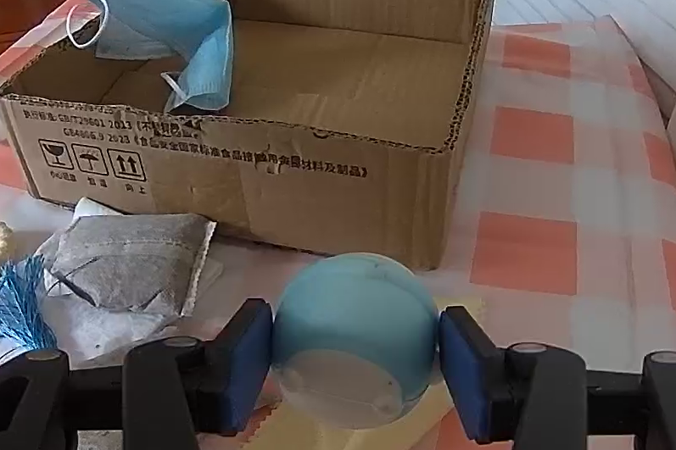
Question: What does the blue soft ball at (357, 318) measure across (cm)?
Answer: 3.2

Question: Camera distance of the blue tassel at (8, 307) (cm)?
Answer: 29.0

